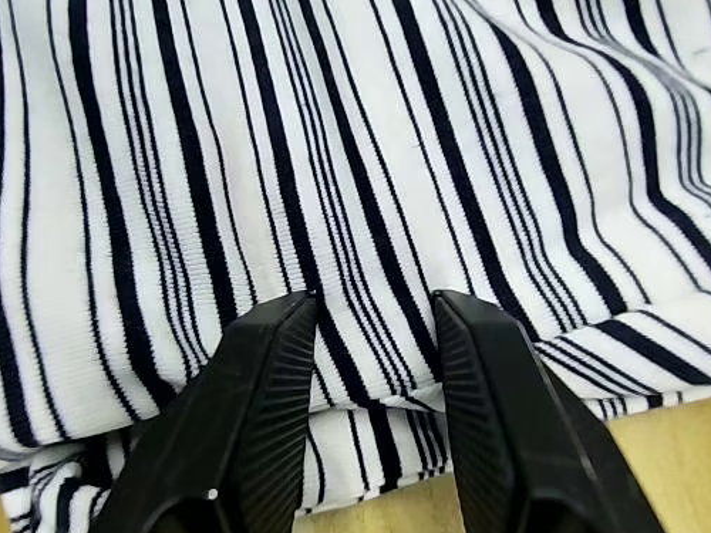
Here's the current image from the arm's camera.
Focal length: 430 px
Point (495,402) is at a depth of 0.059 metres.
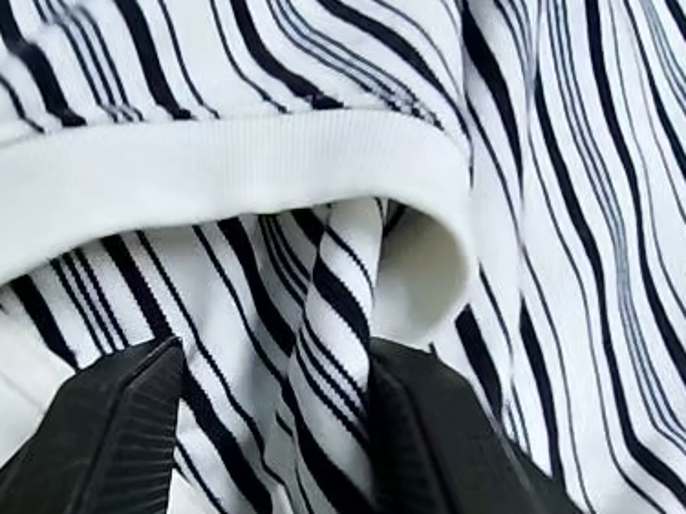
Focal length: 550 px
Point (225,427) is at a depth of 0.099 metres.
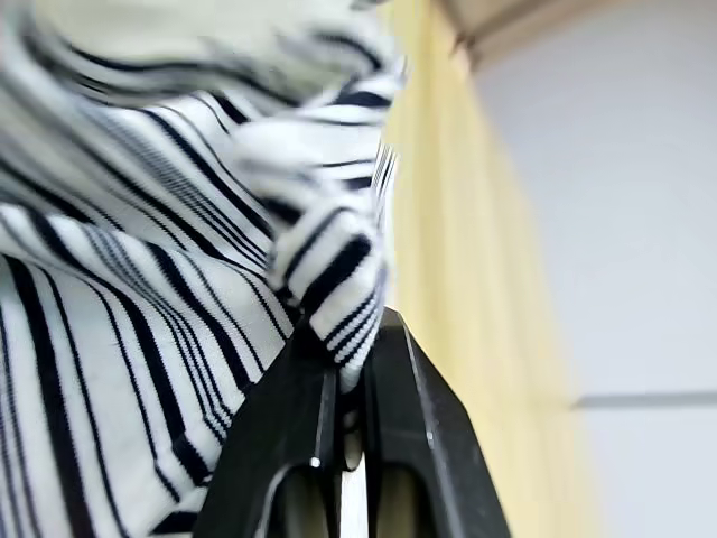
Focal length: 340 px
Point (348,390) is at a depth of 0.064 metres.
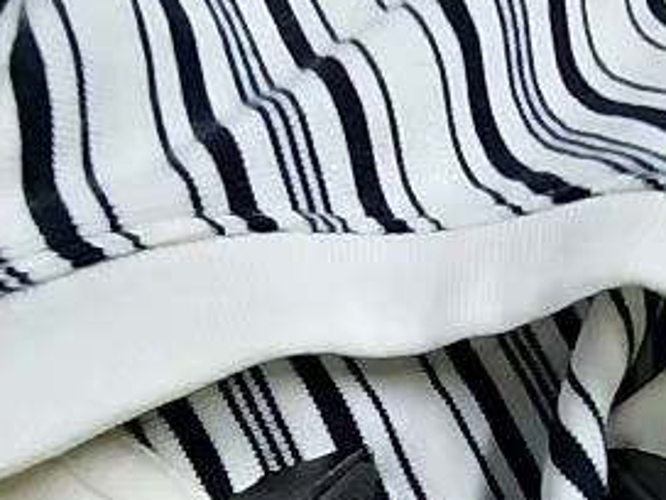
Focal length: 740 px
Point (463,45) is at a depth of 0.128 metres.
